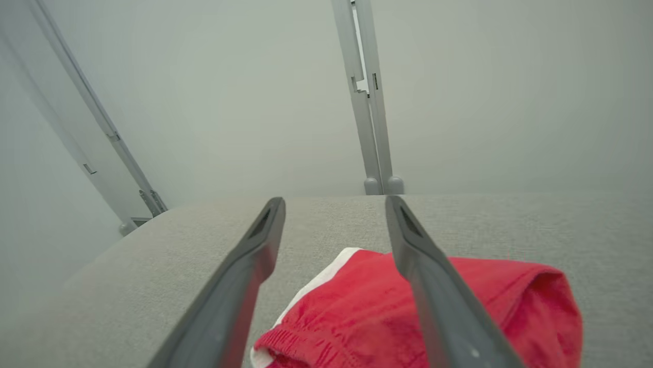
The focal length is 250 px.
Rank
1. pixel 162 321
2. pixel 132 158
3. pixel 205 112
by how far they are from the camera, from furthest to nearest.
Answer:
pixel 132 158
pixel 205 112
pixel 162 321

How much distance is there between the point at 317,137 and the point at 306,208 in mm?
338

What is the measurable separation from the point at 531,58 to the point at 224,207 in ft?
2.06

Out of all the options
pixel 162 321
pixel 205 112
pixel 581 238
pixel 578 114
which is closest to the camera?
pixel 581 238

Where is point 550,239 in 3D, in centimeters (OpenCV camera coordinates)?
(21.3, 5.3, 23.6)

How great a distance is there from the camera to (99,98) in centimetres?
91.5

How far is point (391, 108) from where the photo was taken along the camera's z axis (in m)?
0.59

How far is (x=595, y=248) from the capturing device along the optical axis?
215mm

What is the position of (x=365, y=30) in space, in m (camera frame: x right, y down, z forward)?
(0.081, -0.318, 0.521)

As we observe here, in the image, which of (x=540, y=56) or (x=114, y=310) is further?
(x=540, y=56)

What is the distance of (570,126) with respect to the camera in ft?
1.57

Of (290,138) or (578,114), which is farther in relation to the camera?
(290,138)

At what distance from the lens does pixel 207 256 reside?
34.3 cm

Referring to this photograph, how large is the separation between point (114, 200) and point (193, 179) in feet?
0.83

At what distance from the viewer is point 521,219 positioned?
27.0 cm

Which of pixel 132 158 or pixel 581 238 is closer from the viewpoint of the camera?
pixel 581 238

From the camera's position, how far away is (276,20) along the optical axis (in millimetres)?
571

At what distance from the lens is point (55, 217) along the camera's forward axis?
676 mm

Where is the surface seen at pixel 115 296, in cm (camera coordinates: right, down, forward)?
(-27.5, 14.6, 32.1)

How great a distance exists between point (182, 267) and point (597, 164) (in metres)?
0.77

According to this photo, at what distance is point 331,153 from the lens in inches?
27.78

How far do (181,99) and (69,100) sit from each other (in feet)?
1.51

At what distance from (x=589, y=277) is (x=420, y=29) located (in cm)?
47.7
